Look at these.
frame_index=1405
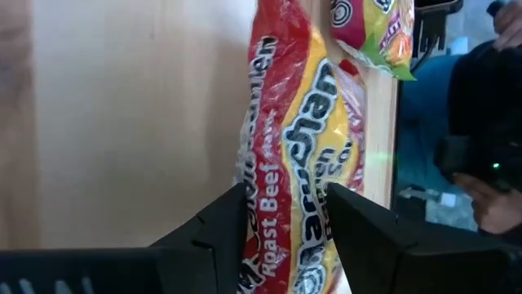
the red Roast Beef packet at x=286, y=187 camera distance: 87 millimetres
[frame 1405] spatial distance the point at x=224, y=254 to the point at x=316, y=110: 56 millimetres
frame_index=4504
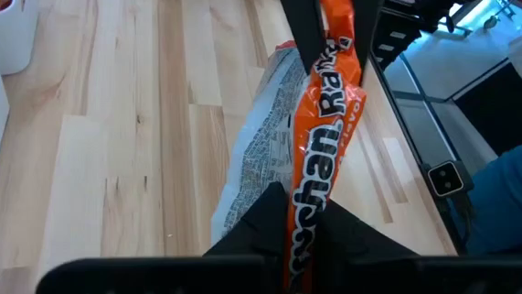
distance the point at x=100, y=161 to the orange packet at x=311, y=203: 284 millimetres
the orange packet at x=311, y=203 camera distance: 79 millimetres
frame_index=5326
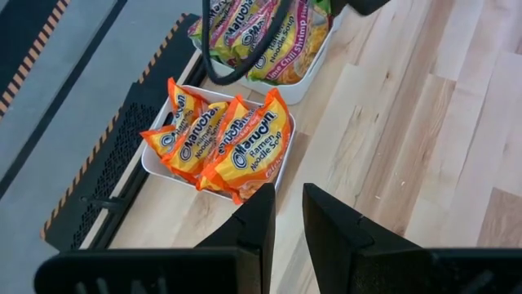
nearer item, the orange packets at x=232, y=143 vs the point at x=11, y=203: the orange packets at x=232, y=143
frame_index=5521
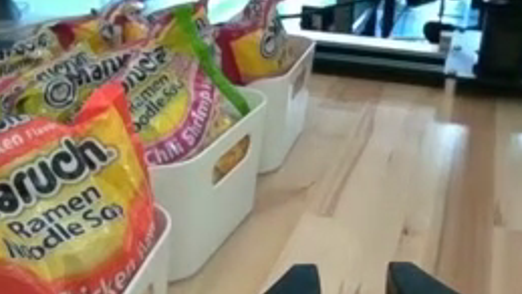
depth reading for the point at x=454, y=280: 386 millimetres
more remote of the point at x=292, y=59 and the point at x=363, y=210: the point at x=292, y=59
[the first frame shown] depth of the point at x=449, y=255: 45 millimetres
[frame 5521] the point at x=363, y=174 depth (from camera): 521 millimetres
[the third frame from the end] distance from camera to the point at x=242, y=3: 535 millimetres
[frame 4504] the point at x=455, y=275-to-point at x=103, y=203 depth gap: 248 millimetres
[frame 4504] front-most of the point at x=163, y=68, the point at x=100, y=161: the point at x=100, y=161
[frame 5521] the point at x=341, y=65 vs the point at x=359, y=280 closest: the point at x=359, y=280
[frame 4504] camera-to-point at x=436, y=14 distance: 761 millimetres
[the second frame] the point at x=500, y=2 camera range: 3346 millimetres
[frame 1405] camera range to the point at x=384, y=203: 306 millimetres
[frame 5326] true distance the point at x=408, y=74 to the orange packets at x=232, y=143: 328 millimetres
